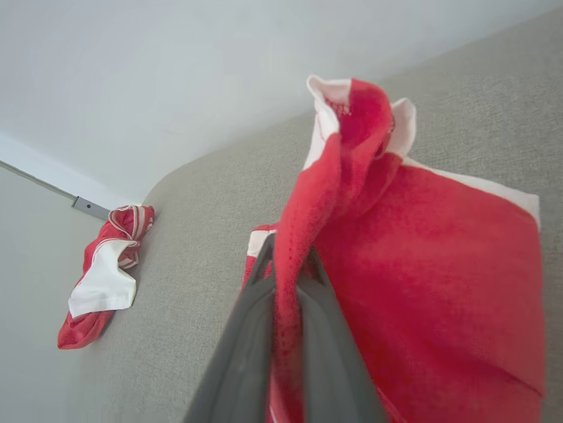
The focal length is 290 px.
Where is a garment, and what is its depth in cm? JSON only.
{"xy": [103, 292], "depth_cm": 42.5}
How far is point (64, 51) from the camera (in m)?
0.535
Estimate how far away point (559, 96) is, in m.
0.178
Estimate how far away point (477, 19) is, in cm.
34.0
